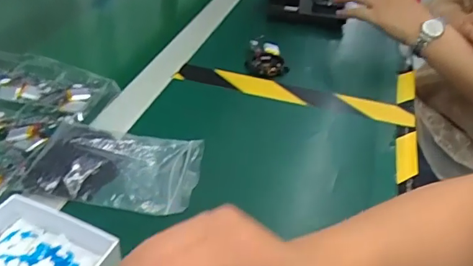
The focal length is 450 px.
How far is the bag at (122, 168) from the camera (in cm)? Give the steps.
Edge pixels: (31, 159), (198, 181)
Actual size ≈ 15.3 cm
Size in pixels = √((198 - 31)² + (181 - 159)²) = 168 px
Distance = focal length × actual size / size in pixels = 450 × 15.3 / 168 = 41.0 cm
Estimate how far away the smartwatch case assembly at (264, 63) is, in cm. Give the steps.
Edge pixels: (246, 60), (288, 71)
Actual size ≈ 5.8 cm
Size in pixels = √((288 - 246)² + (71 - 60)²) = 43 px
Distance = focal length × actual size / size in pixels = 450 × 5.8 / 43 = 60.7 cm
